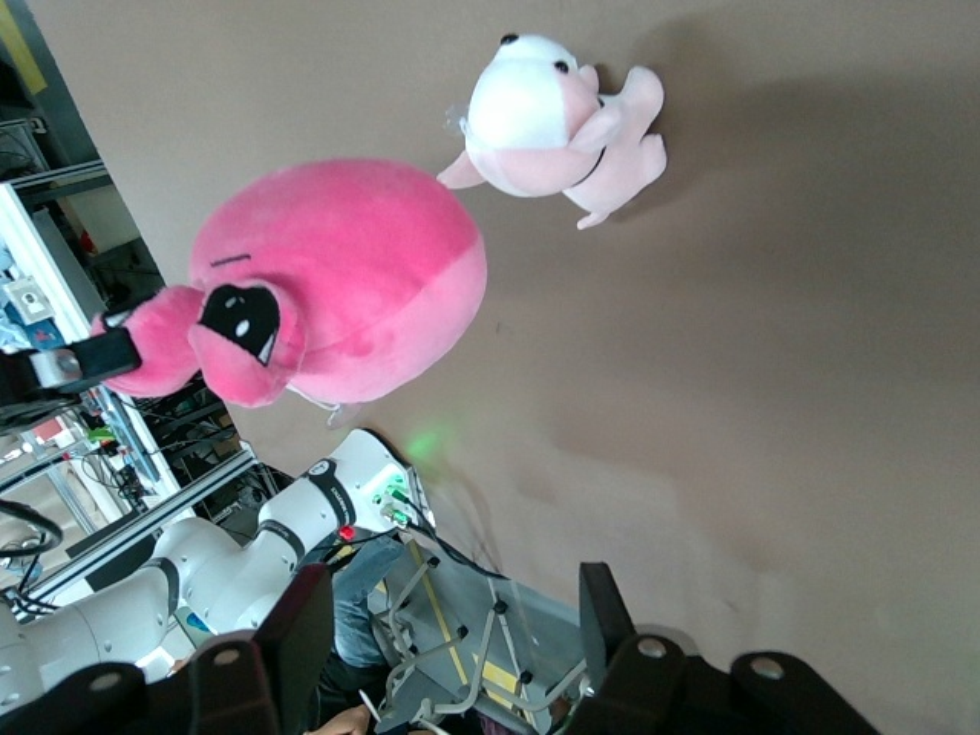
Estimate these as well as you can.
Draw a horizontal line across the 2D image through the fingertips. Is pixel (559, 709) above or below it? below
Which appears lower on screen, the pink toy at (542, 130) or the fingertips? the fingertips
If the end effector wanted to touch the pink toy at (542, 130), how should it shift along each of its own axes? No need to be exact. 5 cm right, then 20 cm up, then 27 cm forward
